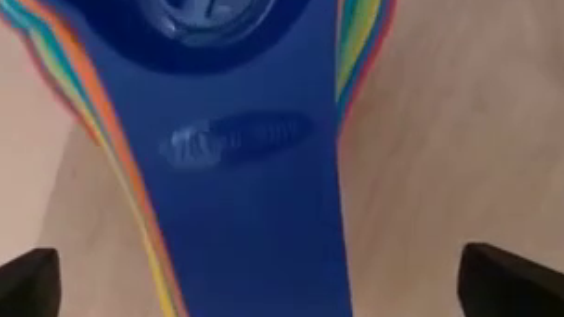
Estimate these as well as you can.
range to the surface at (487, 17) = 7.2 in.
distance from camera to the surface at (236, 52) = 4.5 in.
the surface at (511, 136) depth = 7.2 in.
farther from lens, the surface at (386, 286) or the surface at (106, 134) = The surface at (386, 286).
